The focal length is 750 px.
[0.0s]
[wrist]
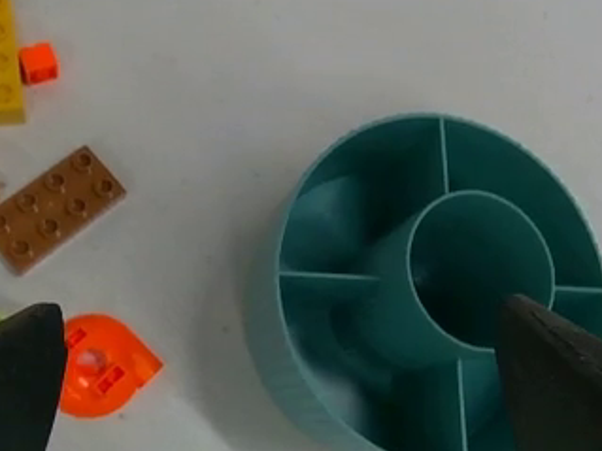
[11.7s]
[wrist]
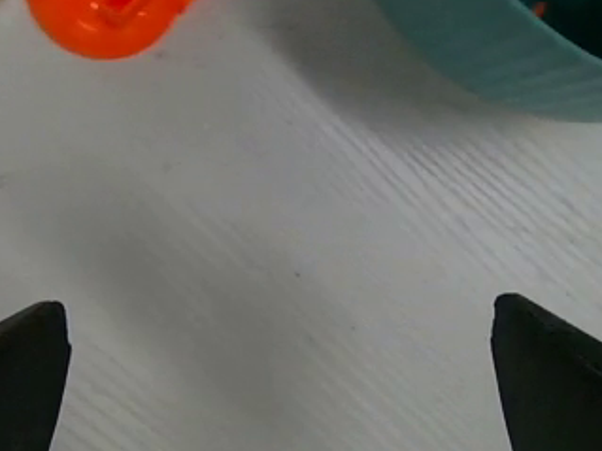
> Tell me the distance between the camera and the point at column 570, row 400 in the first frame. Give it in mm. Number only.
107
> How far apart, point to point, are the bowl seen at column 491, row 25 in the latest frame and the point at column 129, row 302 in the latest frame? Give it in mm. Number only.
136
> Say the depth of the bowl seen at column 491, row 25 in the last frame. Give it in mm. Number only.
152
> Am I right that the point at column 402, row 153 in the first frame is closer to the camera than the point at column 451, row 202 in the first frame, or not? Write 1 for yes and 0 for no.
0
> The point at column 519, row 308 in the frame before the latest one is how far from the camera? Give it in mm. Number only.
135
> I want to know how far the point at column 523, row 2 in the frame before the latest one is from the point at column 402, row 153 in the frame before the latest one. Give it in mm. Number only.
194
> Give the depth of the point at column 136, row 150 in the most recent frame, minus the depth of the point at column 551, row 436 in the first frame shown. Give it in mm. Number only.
110
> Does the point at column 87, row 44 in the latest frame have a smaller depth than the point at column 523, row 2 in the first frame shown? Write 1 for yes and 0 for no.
1
